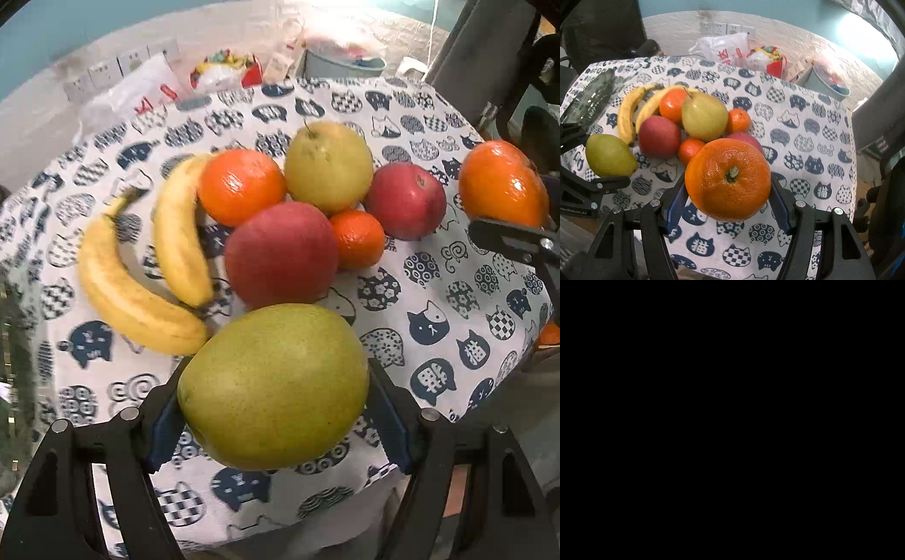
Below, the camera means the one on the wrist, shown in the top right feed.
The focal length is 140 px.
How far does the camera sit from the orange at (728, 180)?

Close to 0.076 meters.

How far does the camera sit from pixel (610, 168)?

Close to 0.113 meters.

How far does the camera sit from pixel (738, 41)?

Close to 0.612 meters.

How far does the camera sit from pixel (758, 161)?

Close to 0.086 meters.

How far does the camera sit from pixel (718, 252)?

Close to 0.144 meters.

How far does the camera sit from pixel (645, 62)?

Close to 0.314 meters.

